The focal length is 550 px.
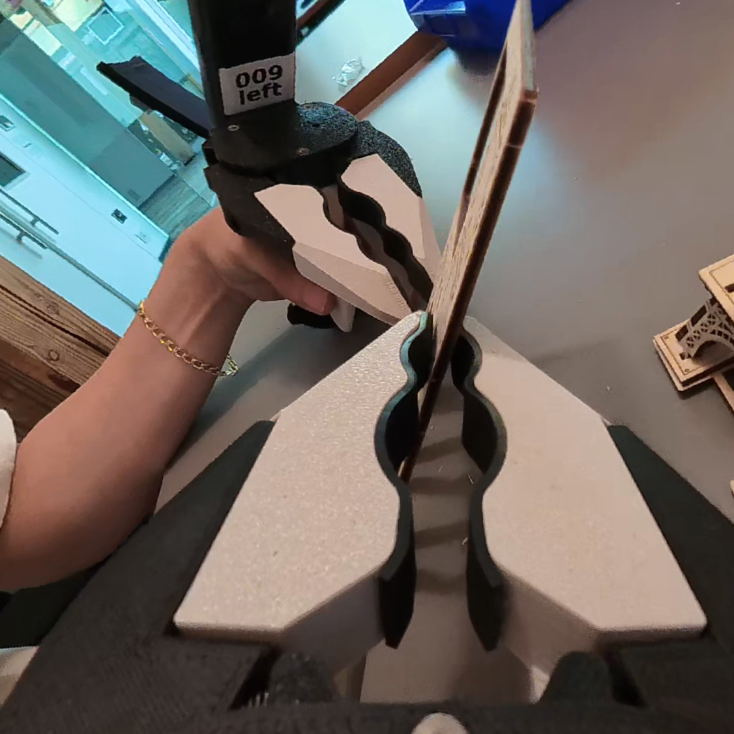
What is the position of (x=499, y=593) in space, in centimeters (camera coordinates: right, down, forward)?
(1.8, 2.9, 6.8)

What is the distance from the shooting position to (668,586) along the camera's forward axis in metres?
0.063

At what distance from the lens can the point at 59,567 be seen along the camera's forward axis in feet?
1.262

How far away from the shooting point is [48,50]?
499.6cm

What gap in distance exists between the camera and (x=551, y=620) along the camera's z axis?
6.3 centimetres

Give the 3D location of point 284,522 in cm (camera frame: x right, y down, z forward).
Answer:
(-1.0, 2.2, 7.8)

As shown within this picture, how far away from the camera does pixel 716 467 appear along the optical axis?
14.1 cm

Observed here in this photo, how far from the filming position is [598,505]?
75 millimetres

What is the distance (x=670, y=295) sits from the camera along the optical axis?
7.42 inches

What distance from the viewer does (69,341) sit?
896 mm

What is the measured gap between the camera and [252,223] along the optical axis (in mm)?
245

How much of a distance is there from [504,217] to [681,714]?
283 mm

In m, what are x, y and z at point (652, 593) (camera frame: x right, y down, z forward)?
(0.036, 0.028, 0.063)
